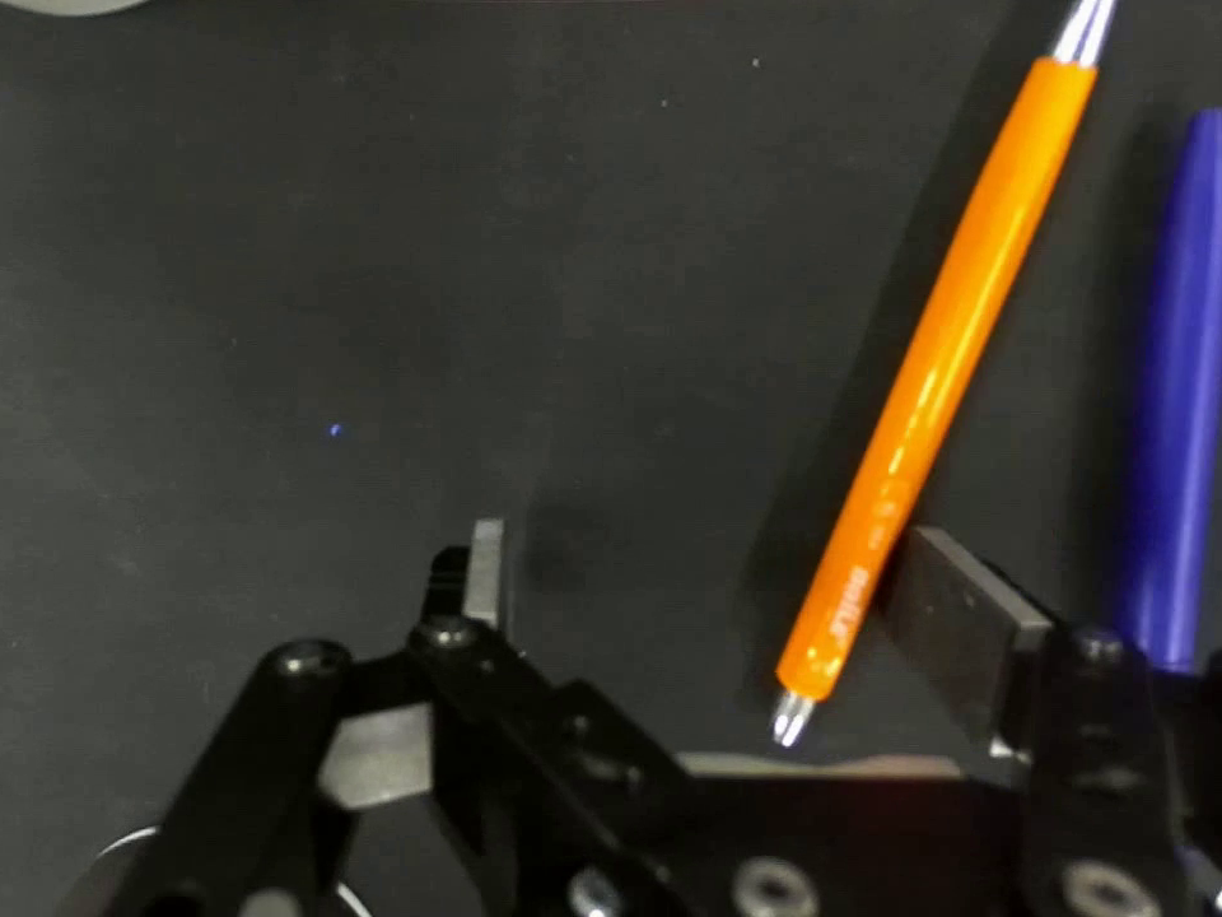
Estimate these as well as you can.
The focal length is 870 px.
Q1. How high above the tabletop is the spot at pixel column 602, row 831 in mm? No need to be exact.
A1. 92

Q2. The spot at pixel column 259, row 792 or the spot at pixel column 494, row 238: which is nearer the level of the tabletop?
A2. spot at pixel column 494, row 238

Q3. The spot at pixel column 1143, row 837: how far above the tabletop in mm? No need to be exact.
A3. 87

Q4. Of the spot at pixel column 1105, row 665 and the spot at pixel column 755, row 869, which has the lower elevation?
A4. spot at pixel column 1105, row 665

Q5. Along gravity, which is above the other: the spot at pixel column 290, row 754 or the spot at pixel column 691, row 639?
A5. spot at pixel column 290, row 754

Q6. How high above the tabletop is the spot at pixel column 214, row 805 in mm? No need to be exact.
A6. 90

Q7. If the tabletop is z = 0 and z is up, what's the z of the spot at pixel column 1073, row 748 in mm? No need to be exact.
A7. 73

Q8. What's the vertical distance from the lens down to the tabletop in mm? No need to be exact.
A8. 157

